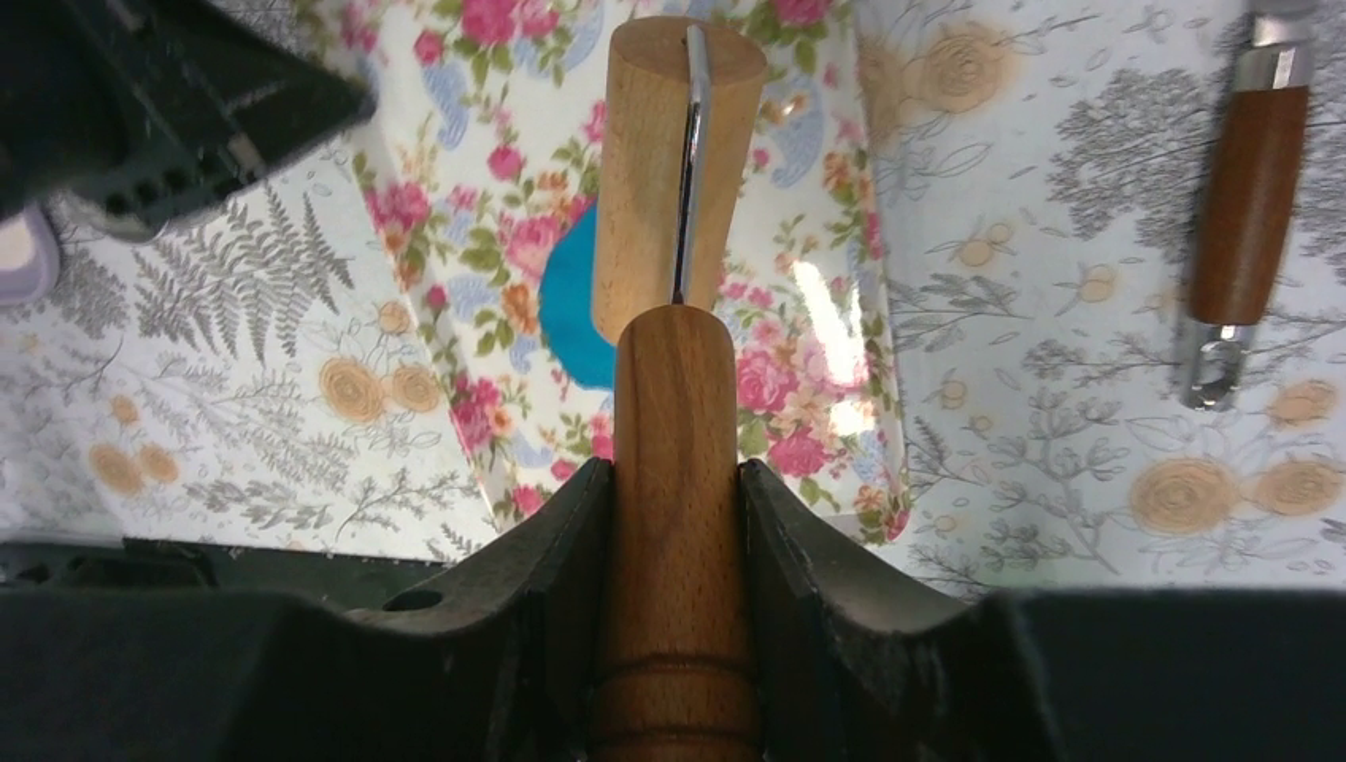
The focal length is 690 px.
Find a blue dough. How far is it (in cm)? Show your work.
Pixel: (586, 356)
Edges: (564, 236), (584, 386)
Size in the image = sqrt((584 - 564)^2 + (386 - 236)^2) = 151 px
Real size: about 7.2 cm
Depth = focal length * real size / size in the image = 690 * 7.2 / 151 = 32.9 cm
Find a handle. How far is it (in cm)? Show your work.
Pixel: (1259, 151)
Edges: (1224, 324), (1272, 91)
Size in the image = sqrt((1272 - 1224)^2 + (324 - 91)^2) = 238 px
Real size: about 7.6 cm
Depth = focal length * real size / size in the image = 690 * 7.6 / 238 = 22.0 cm
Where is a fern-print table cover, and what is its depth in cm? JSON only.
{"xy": [1045, 102], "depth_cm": 24.5}
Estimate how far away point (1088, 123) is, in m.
0.24
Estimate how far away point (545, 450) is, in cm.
36.1
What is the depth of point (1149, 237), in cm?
25.5
